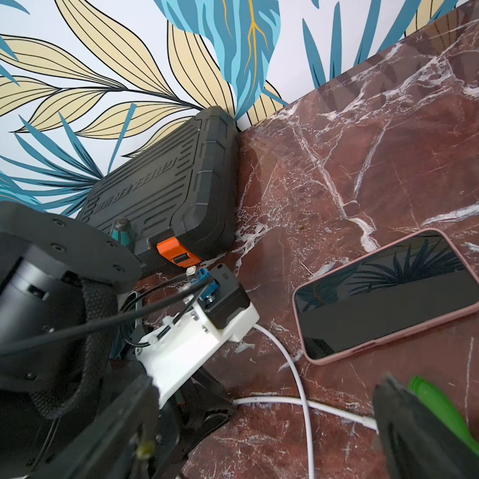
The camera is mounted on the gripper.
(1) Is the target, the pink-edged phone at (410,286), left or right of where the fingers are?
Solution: right
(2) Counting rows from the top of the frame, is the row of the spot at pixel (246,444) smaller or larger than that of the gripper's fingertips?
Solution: larger
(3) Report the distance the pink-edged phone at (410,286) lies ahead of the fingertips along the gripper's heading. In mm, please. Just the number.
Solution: 124
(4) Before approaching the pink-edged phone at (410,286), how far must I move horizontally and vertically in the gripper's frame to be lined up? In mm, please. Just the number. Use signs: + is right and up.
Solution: (122, -49)
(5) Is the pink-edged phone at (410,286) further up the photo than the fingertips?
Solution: yes
